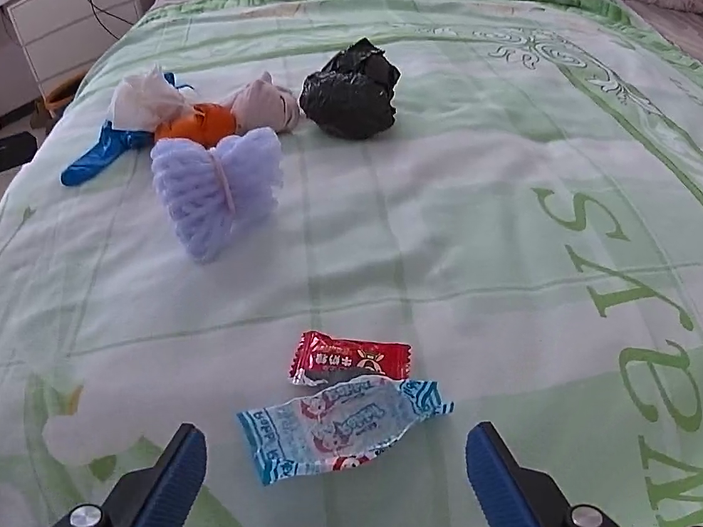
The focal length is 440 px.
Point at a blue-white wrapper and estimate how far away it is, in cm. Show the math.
Pixel: (343, 429)
Edge pixels: (250, 453), (440, 396)
Apparent size = √((440 − 250)² + (453 − 396)²) = 198 px
Physical size ≈ 8.0 cm
Depth = focal length × physical size / apparent size = 440 × 8.0 / 198 = 17.8 cm
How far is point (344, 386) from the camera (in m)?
0.174
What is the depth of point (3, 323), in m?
0.215
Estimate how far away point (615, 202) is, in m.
0.246
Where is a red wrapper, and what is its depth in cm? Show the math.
Pixel: (350, 358)
Edge pixels: (293, 356), (410, 372)
Apparent size = √((410 − 293)² + (372 − 356)²) = 118 px
Physical size ≈ 4.9 cm
Depth = focal length × physical size / apparent size = 440 × 4.9 / 118 = 18.3 cm
